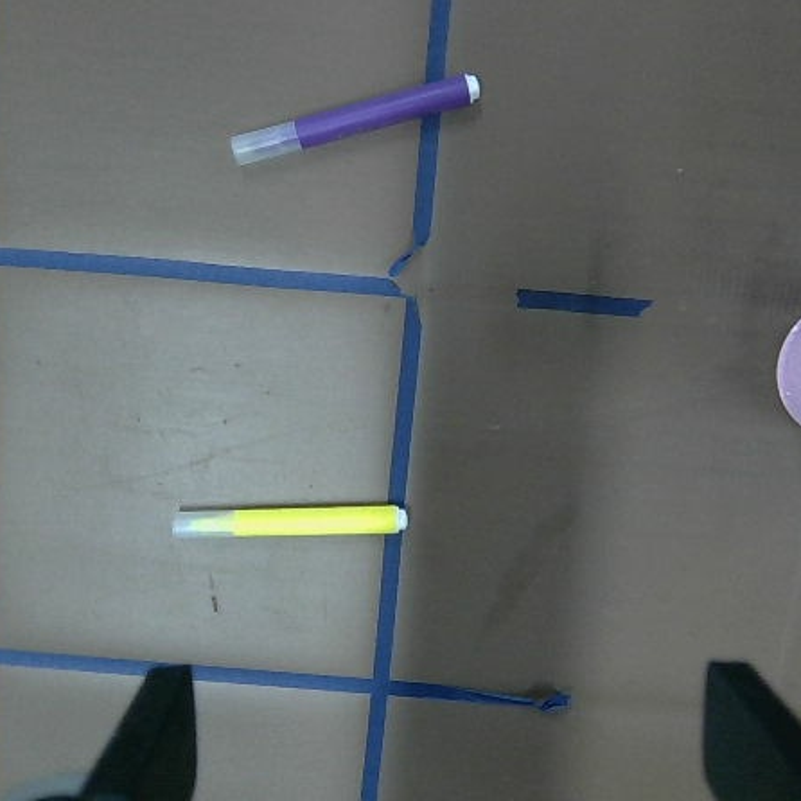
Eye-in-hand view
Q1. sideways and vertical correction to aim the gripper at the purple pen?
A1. Left 1.2 inches, up 6.3 inches

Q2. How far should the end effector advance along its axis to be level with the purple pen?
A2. About 11.7 inches

